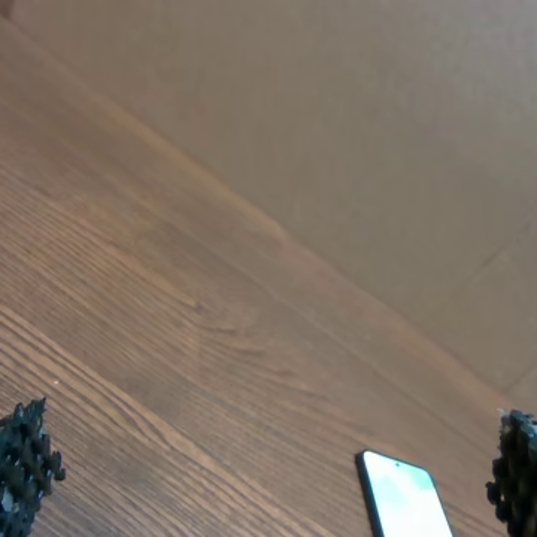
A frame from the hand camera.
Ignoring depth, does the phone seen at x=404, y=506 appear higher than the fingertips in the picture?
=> no
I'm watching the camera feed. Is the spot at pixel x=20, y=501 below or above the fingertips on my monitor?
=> below
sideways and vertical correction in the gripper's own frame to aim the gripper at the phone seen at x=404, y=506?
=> right: 9.3 cm and down: 23.9 cm
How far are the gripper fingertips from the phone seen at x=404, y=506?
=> about 30.8 cm
